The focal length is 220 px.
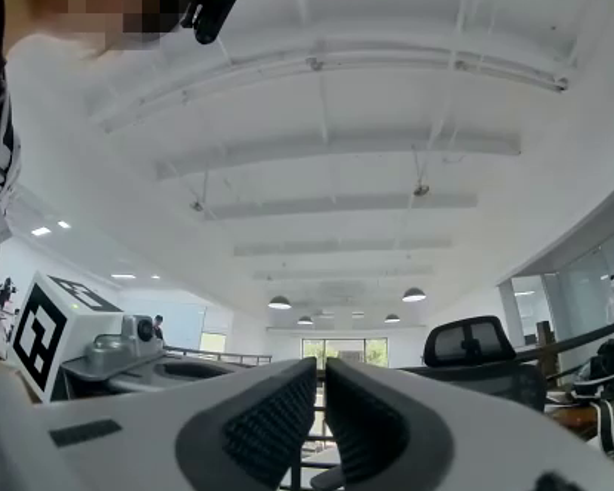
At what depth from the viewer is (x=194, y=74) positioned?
5.814ft

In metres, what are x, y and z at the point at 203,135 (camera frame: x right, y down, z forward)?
(-1.418, -1.491, 2.713)

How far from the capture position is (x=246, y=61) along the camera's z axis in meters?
1.692

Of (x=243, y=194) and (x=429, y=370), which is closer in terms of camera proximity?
(x=429, y=370)

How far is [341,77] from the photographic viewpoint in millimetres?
1979

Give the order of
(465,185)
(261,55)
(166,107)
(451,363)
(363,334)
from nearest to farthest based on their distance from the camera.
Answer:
1. (451,363)
2. (261,55)
3. (166,107)
4. (465,185)
5. (363,334)

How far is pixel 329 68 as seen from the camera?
1.747 m

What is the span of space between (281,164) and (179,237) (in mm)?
2499

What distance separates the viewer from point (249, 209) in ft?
14.101

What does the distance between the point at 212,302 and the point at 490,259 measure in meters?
6.033

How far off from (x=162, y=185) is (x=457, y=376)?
14.577 ft

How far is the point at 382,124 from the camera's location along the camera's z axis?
96.97 inches

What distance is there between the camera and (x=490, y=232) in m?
3.226

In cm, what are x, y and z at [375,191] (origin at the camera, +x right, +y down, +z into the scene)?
(118.7, -95.5, 371.3)

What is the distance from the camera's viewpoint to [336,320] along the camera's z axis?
5.969 metres

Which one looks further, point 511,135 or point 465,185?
point 465,185

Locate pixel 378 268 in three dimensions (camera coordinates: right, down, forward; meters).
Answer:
(1.935, 0.627, 5.821)

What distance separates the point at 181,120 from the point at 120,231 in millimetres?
1825

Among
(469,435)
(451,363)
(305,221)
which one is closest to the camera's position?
(469,435)

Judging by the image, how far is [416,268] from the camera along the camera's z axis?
5633 mm

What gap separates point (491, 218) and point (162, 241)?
5.870m

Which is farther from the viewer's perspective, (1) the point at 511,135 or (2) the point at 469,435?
(1) the point at 511,135

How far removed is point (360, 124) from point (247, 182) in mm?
2074
